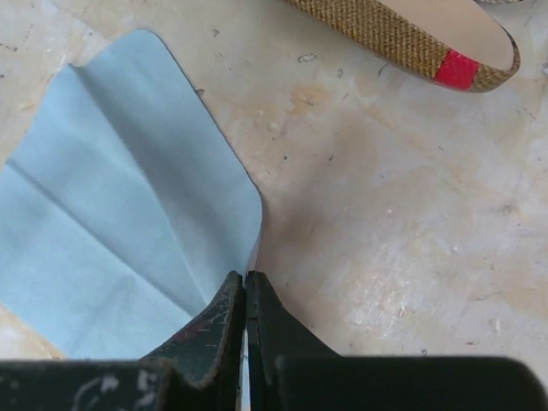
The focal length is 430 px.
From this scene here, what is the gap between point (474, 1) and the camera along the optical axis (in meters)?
0.150

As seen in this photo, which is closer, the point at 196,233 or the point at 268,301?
the point at 268,301

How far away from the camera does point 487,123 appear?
0.155 metres

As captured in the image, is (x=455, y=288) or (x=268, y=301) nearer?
(x=268, y=301)

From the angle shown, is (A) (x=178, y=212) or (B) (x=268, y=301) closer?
(B) (x=268, y=301)

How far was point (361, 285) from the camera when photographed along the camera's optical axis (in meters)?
0.162

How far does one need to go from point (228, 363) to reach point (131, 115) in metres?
0.120

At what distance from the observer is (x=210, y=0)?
0.159 meters

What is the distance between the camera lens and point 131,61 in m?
0.163

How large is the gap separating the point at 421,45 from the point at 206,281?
4.28 inches

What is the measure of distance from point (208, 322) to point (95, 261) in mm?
92

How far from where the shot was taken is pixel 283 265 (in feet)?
0.538

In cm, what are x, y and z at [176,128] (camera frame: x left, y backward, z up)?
(3.7, -16.3, 2.9)

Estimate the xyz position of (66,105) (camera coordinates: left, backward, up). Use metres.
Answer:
(0.081, -0.166, 0.039)

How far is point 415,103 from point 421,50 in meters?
0.055

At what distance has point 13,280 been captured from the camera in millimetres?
173

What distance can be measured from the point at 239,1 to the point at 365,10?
0.071 m

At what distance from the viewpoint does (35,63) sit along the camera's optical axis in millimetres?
166

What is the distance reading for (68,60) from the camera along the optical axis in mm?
165

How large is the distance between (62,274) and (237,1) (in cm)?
12.6

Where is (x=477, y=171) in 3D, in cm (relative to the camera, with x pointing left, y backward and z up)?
(-7.3, -15.7, 1.2)
